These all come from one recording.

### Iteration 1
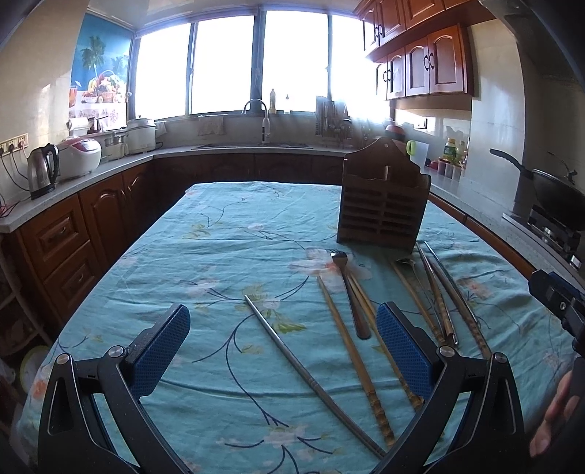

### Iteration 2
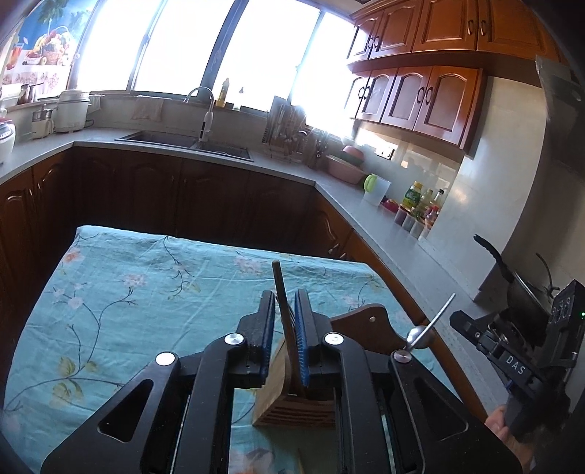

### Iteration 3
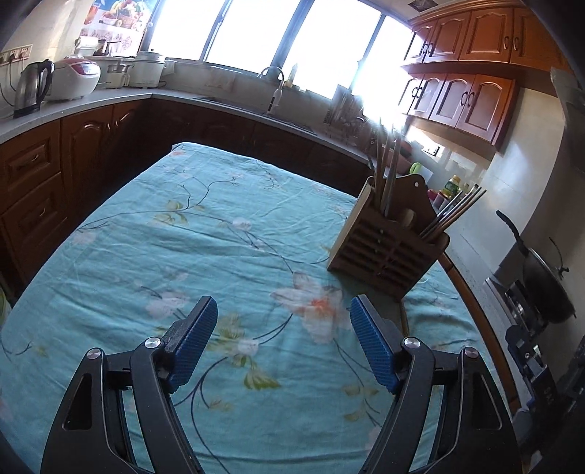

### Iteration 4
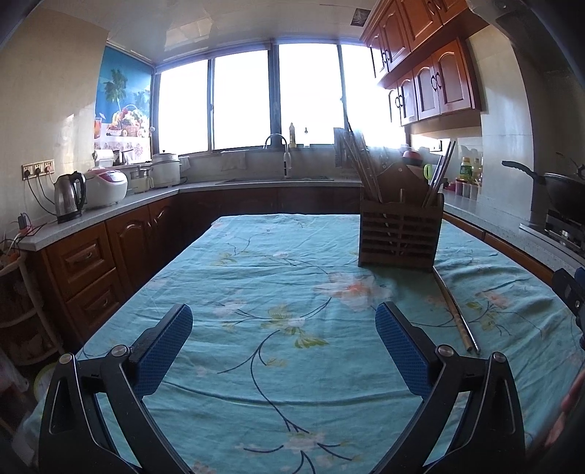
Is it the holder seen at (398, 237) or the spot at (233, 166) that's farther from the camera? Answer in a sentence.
The more distant is the spot at (233, 166).

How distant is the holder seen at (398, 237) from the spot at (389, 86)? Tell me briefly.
Around 195.1 centimeters, point to point.

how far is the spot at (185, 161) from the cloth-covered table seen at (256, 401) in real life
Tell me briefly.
About 214.0 centimeters apart.

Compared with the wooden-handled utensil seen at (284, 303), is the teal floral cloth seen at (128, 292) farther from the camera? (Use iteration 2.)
Yes

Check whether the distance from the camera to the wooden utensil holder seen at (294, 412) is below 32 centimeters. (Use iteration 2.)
Yes

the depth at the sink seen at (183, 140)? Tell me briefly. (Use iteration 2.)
125.5 centimeters.

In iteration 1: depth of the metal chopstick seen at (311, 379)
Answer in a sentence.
The camera is 15.8 centimeters from the metal chopstick seen at (311, 379).

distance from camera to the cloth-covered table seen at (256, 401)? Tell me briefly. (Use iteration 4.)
Looks like 14.8 centimeters.

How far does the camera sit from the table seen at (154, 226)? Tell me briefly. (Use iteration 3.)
Close to 26.8 centimeters.

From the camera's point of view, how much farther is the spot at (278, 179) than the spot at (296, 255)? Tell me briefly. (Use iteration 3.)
Around 21.4 centimeters, I think.

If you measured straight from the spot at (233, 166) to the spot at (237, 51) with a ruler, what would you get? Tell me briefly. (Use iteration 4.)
Roughly 130.8 centimeters in a straight line.

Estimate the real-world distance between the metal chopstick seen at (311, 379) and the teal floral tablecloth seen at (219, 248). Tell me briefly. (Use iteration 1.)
Roughly 24.3 centimeters.

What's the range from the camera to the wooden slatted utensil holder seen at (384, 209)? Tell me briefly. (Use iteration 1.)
33.3 centimeters from the camera.

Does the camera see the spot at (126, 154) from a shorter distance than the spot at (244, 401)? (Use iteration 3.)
No

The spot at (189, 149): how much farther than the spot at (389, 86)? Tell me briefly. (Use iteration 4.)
Roughly 57.0 centimeters farther from the camera.

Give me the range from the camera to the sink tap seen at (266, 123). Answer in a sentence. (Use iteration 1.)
Its depth is about 158.8 centimeters.

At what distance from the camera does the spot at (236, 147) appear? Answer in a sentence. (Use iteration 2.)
It's roughly 137.3 centimeters from the lens.

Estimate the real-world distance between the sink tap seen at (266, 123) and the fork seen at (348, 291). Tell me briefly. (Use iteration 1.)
165.0 centimeters

